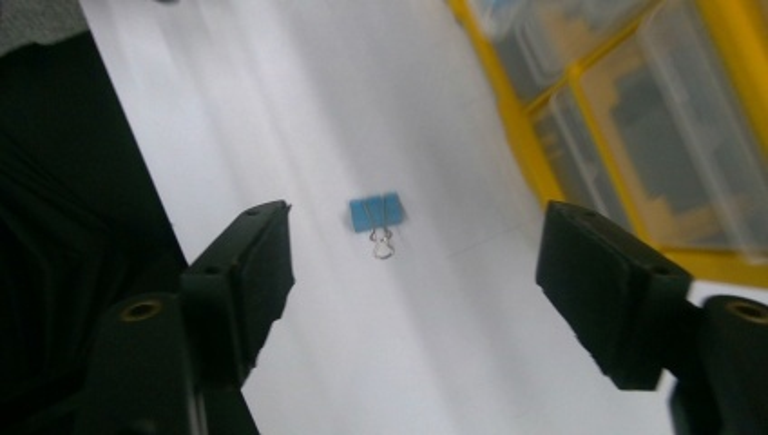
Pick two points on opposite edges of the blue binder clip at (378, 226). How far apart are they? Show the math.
Physical size ~ 5.6 cm
Endpoints: (373, 196), (385, 258)
Size in pixels = sqrt((385 - 373)**2 + (258 - 196)**2) = 63 px
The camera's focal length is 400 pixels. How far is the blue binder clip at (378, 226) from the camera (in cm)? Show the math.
Depth = focal length * physical size / size in pixels = 400 * 5.6 / 63 = 35.6 cm
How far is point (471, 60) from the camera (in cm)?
36.0
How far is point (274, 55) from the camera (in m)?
0.354
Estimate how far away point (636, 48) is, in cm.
18.8
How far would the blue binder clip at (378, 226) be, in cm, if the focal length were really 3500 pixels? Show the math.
Depth = focal length * physical size / size in pixels = 3500 * 5.6 / 63 = 311.1 cm
